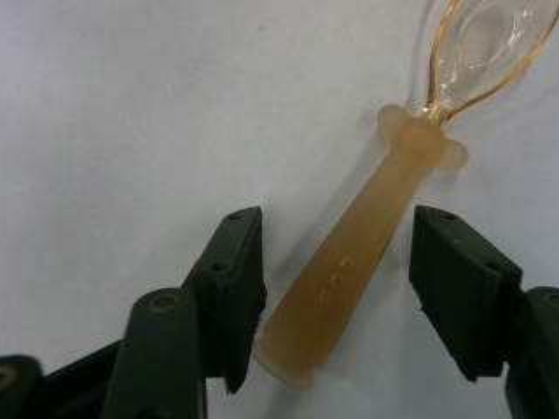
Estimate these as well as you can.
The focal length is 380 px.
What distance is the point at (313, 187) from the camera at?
About 11.3 cm.
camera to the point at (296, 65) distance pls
Roughly 11.2 cm.
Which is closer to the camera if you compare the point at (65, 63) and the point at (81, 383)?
The point at (81, 383) sits closer.
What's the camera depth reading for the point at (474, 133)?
11.0 cm or so.
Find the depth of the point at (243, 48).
11.3 cm, roughly.
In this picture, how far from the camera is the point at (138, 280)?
Somewhere near 11.6 cm.
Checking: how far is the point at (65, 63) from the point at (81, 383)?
Estimated: 9.3 cm.
